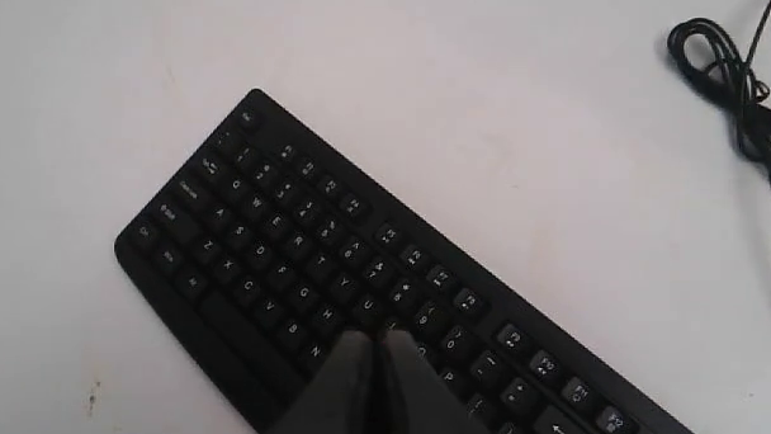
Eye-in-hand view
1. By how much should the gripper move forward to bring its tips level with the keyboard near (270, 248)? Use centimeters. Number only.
23.2
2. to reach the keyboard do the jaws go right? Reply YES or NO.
NO
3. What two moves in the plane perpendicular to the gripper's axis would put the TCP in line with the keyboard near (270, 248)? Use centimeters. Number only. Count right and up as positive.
[-5.2, -5.8]
